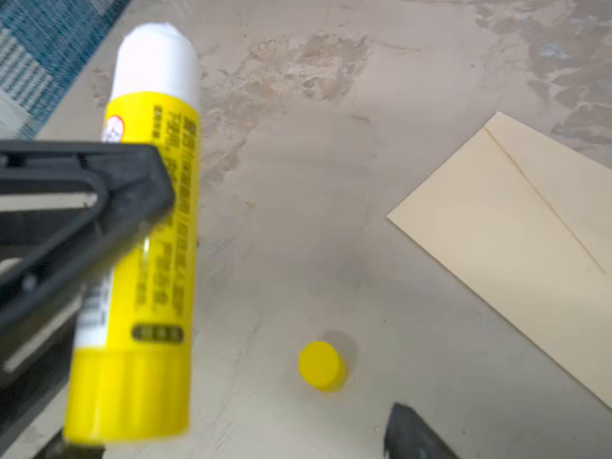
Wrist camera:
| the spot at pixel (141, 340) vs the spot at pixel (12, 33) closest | The spot at pixel (141, 340). |
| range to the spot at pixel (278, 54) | 408 mm. |
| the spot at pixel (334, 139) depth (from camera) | 336 mm. |
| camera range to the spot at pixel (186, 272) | 83 mm. |
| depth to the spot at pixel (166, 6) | 530 mm. |
